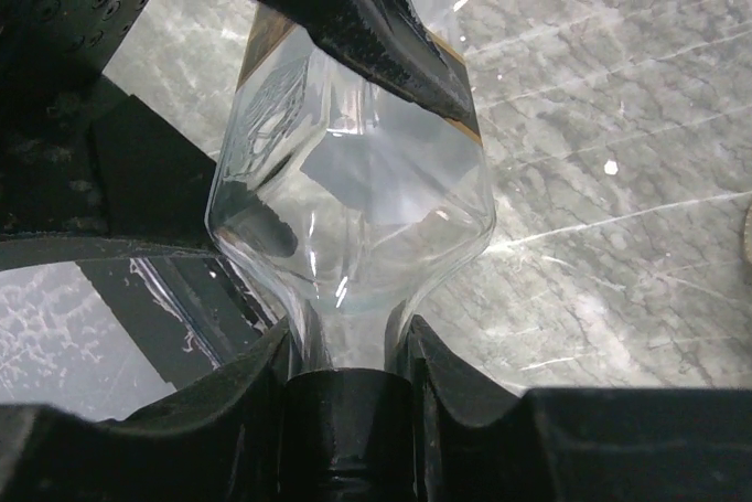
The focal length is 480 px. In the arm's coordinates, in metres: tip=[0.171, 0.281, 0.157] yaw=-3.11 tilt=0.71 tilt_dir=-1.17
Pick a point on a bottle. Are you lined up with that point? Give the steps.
Bottle: at (352, 215)
Going straight down, the gripper lands at: (441, 243)
Offset right in the picture: about 0.012 m (as if seen from straight overhead; perspective puts the point's pixel left of the landing spot)
Offset up in the picture: about 0.037 m
Picture right, in the arm's axes = (cos(yaw), sin(yaw)) = (cos(-3.11), sin(-3.11)) = (-1.000, -0.032)
Picture up, in the arm's axes = (-sin(yaw), cos(yaw)) = (0.032, -1.000)
Move = offset right * picture right + offset up * picture up = 0.012 * (-1.000, -0.032) + 0.037 * (0.032, -1.000) = (-0.011, -0.037) m
Target = tip + move = (0.171, 0.281) + (-0.011, -0.037) = (0.160, 0.244) m
Length of the move = sqrt((-0.011)^2 + (-0.037)^2) = 0.039 m
Lined up (within 0.02 m)? 0.039 >= 0.02, so no
